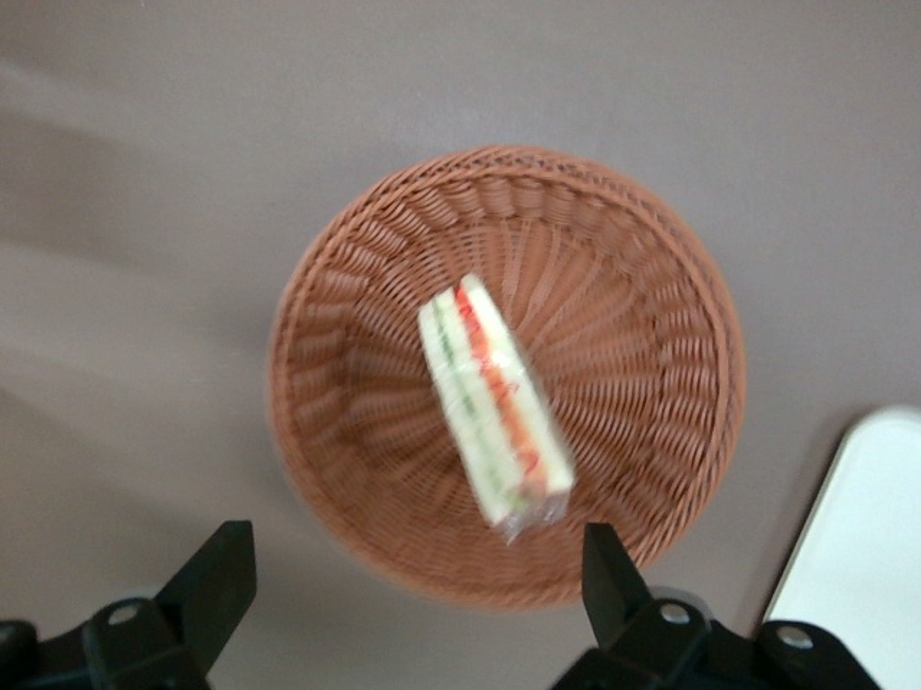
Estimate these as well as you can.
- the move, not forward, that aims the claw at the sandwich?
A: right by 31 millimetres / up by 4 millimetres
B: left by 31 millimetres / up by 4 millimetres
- A
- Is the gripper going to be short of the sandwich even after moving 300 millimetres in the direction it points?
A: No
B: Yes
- A
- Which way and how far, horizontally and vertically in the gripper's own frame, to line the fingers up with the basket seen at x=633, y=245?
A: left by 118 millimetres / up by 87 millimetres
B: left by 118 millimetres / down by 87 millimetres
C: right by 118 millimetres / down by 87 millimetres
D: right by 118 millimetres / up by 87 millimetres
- D
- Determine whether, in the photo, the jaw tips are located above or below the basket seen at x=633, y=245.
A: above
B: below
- B
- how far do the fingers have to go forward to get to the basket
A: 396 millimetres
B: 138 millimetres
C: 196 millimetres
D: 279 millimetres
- C
